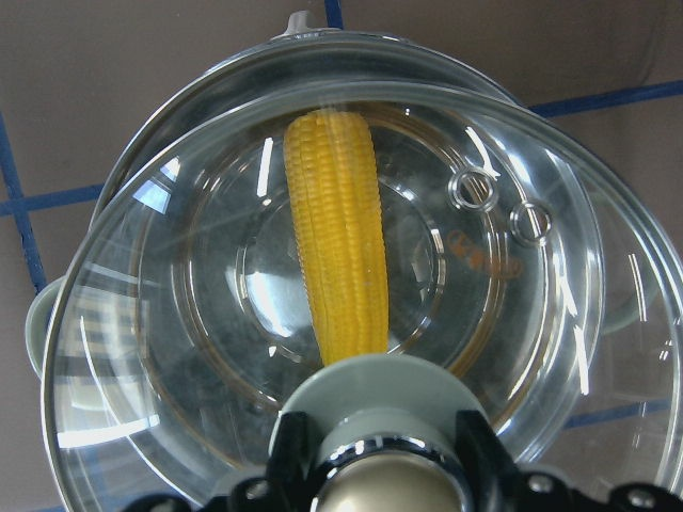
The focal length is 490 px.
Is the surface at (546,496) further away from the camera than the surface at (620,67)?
no

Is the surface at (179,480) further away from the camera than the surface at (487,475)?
yes

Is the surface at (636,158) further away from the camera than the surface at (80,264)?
yes

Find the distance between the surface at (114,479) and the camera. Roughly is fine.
20 centimeters

